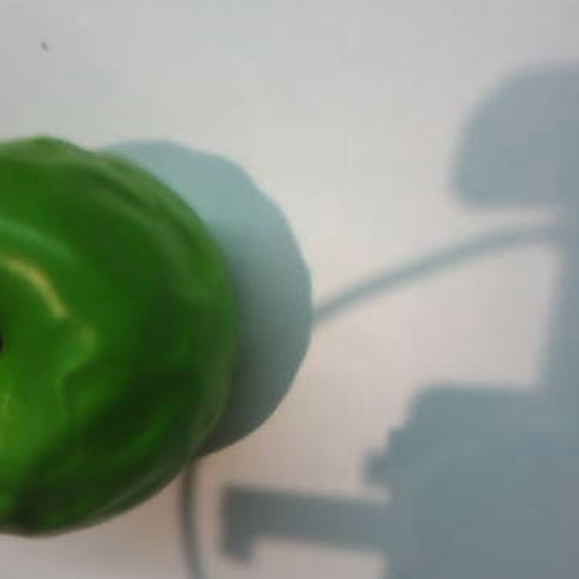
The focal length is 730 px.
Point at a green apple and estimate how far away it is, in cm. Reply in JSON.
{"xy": [20, 333], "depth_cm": 12.0}
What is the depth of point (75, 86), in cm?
18.8
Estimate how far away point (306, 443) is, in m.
0.182
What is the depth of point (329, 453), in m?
0.180
